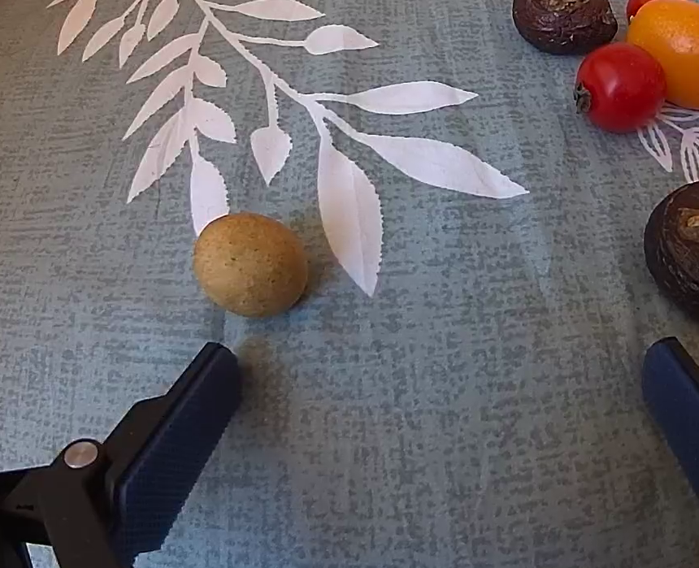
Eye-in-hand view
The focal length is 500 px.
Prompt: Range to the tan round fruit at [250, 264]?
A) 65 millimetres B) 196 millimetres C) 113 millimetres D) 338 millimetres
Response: C

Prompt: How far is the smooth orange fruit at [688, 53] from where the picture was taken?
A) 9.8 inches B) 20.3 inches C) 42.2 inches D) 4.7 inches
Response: D

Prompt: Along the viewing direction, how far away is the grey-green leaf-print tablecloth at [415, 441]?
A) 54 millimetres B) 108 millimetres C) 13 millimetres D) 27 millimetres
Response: B

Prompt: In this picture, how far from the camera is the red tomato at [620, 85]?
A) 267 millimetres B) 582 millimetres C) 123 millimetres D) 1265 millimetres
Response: C

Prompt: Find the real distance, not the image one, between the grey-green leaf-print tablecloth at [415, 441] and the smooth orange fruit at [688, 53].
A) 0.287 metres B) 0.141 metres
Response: B

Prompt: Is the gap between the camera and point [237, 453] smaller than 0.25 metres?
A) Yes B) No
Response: A

